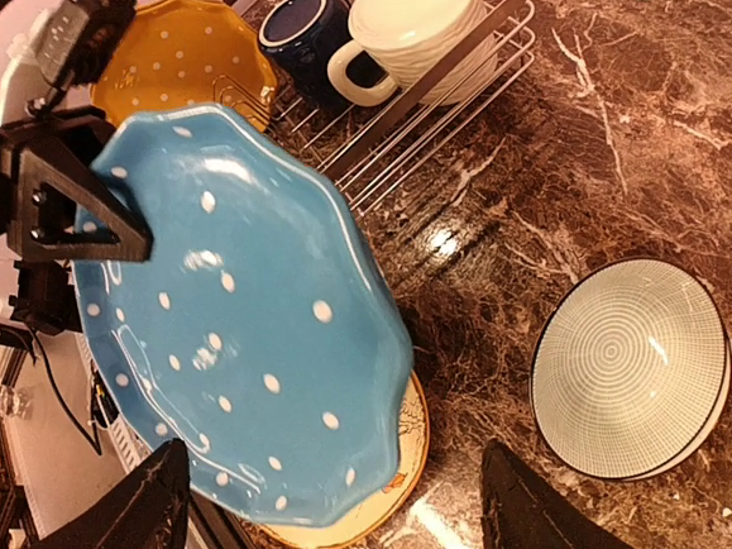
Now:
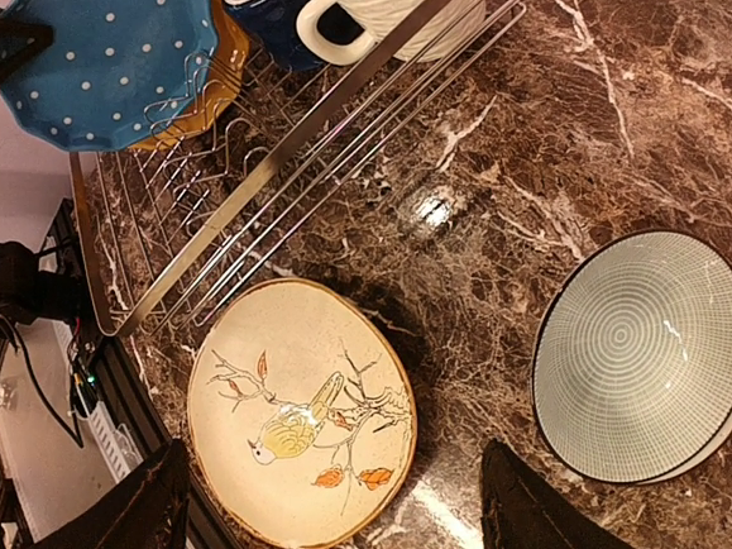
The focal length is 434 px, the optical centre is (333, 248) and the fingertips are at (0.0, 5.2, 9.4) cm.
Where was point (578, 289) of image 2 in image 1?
[572, 309]
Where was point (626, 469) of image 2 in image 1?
[615, 467]
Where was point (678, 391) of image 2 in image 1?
[662, 400]
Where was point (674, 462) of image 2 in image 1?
[658, 461]
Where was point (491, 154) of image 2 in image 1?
[499, 191]
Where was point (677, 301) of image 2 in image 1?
[660, 321]
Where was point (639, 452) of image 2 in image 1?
[627, 453]
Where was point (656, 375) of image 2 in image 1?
[643, 386]
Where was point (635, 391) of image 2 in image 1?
[624, 401]
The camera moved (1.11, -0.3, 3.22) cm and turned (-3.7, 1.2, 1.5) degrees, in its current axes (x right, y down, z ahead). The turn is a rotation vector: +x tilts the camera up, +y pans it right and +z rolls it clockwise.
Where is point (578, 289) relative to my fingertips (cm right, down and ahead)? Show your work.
Match in image 1: (572, 309)
Lens distortion: too large to triangulate
Estimated depth ≈ 15.1 cm
Right of the camera ≈ 9.6 cm
Down from the camera ≈ 1.6 cm
From the fingertips = (right, down, depth) − fingertips = (9.6, 1.6, 15.1) − (0.0, 5.2, 9.4) = (9.6, -3.6, 5.7) cm
Between the fingers? no
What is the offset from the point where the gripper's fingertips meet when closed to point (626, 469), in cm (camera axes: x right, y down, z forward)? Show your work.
Match in image 1: (615, 467)
Lens distortion: significant, but it mostly cancels in the depth
Without the rotation = (615, 467) rotated by (3.7, -1.2, -1.5) degrees = (599, 423)
Disparity in y = 423 − 469 = -46 px
Pixels from centre = 423 − 248 = 175 px
Depth = (focal length × move down − pixels from centre × move ahead) / disparity = (434 × (-0.3) − 175 × 3.22) / (-46) = (-130.2 − 563.5) / (-46) = -693.7 / (-46) = 15.1 cm
Right of the camera ≈ 13.6 cm
Down from the camera ≈ 10.2 cm
From the fingertips = (right, down, depth) − fingertips = (13.6, 10.2, 15.1) − (0.0, 5.2, 9.4) = (13.6, 5.0, 5.7) cm
Between the fingers? no
